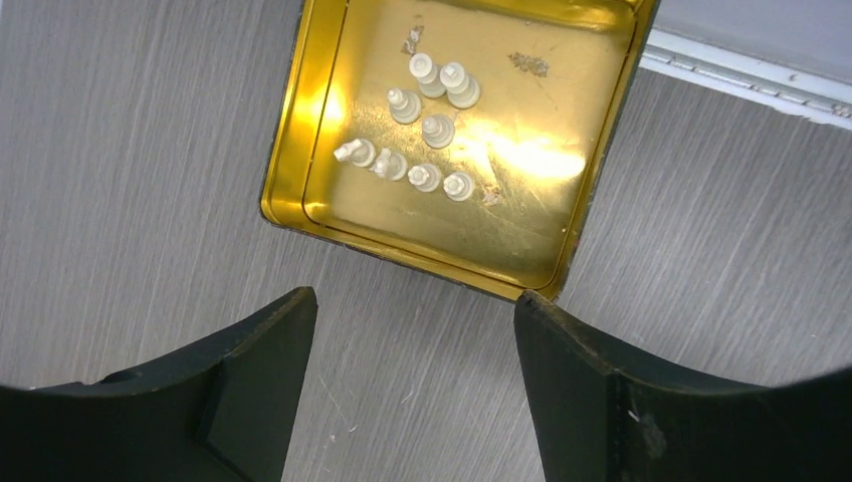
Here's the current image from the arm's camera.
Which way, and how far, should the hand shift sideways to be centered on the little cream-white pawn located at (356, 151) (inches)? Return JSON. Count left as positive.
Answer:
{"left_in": 1.4}
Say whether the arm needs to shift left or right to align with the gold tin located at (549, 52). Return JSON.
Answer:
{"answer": "right"}
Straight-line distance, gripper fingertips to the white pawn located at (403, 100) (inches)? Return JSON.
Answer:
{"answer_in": 5.6}
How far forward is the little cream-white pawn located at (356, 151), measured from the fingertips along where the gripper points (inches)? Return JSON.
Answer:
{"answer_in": 5.0}
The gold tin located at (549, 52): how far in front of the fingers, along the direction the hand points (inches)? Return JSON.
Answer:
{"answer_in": 6.3}
